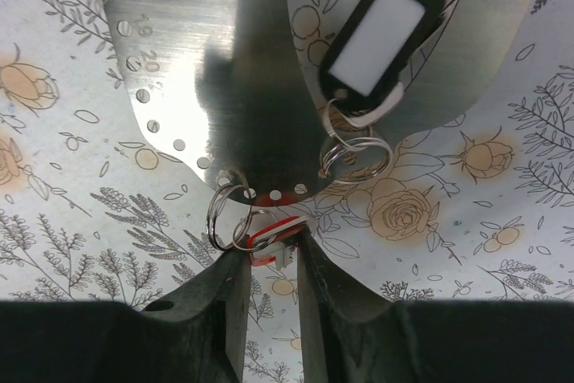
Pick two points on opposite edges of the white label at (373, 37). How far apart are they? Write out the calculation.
True span ≈ 1.4 cm
Edges: (357, 27), (397, 53)
Span in pixels = √((397 − 357)² + (53 − 27)²) = 48 px
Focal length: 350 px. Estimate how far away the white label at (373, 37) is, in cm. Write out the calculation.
Distance from the camera = focal length × true span ÷ span in pixels = 350 × 1.4 ÷ 48 = 10.2 cm
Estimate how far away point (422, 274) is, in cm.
16.9
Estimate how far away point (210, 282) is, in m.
0.090
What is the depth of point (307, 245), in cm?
12.3
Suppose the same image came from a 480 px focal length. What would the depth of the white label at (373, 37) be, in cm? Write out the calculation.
Distance from the camera = focal length × true span ÷ span in pixels = 480 × 1.4 ÷ 48 = 14.0 cm
